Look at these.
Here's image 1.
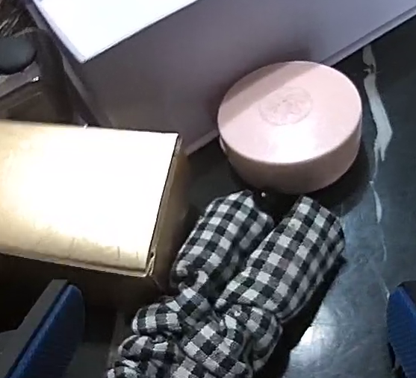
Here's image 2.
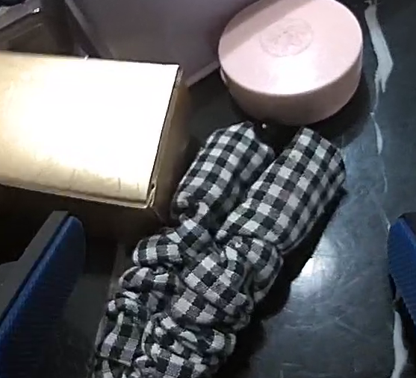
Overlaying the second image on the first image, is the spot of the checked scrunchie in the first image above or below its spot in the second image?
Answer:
below
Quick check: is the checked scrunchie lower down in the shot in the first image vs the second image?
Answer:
yes
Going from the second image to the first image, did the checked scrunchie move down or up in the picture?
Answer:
down
